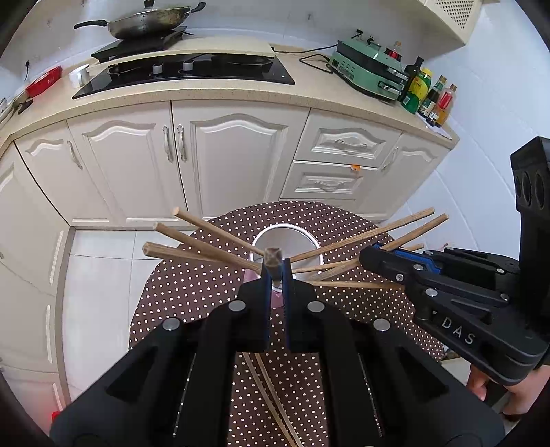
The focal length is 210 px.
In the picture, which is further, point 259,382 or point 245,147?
point 245,147

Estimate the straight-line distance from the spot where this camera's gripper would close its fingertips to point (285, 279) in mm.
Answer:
31

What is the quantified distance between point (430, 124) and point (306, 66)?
0.627 m

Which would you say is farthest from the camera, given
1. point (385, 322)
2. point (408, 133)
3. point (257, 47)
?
point (408, 133)

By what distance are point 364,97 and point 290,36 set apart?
50.9cm

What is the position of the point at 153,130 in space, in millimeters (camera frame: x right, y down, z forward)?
(-367, -243, 523)

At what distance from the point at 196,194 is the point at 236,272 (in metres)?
0.588

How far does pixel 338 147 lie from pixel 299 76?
0.288 metres

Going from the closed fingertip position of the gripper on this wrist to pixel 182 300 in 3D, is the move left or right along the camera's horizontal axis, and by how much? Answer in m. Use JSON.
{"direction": "left", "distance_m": 0.132}

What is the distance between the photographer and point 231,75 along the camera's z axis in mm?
513

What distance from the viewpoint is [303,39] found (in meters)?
0.784

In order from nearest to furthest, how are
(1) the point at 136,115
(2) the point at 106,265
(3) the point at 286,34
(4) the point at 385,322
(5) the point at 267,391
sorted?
1. (4) the point at 385,322
2. (5) the point at 267,391
3. (1) the point at 136,115
4. (3) the point at 286,34
5. (2) the point at 106,265

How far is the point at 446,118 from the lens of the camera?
2.427 feet

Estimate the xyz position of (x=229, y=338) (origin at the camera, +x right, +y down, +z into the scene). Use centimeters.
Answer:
(-1.6, 4.3, 6.2)

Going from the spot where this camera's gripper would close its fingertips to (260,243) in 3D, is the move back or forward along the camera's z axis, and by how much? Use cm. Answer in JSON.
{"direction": "forward", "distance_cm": 9.8}

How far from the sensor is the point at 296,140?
0.660 m

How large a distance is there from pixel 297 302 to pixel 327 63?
1132 millimetres

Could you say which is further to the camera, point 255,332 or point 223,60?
point 223,60

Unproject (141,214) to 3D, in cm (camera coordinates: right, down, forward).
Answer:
(-63.2, 1.1, 84.7)

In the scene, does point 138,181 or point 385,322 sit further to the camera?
point 138,181

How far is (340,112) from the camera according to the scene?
582 millimetres

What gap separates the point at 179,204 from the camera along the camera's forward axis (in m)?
0.836

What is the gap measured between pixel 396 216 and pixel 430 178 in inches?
14.34

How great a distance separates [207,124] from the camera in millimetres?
557

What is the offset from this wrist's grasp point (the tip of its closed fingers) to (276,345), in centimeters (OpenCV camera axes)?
(0.1, 14.7, 11.9)

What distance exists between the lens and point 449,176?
0.798 meters

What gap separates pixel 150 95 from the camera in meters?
0.421
